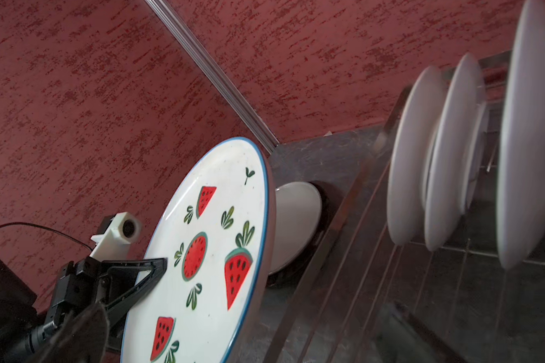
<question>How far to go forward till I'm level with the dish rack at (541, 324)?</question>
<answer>Something like 88 mm.</answer>
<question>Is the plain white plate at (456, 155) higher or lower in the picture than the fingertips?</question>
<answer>The plain white plate at (456, 155) is higher in the picture.</answer>
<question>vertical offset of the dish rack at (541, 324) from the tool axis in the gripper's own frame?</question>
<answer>The gripper's vertical error to the dish rack at (541, 324), expressed in its own frame, is 123 mm down.</answer>
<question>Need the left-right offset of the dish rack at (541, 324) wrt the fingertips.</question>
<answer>Roughly 247 mm to the right for the dish rack at (541, 324).</answer>
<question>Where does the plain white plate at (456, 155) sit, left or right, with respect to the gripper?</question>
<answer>Pretty sure it's right.</answer>
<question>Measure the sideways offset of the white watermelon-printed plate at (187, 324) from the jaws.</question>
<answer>I'd say 39 mm to the left.</answer>
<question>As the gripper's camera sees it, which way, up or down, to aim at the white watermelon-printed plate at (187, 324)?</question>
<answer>Needs to go down.</answer>
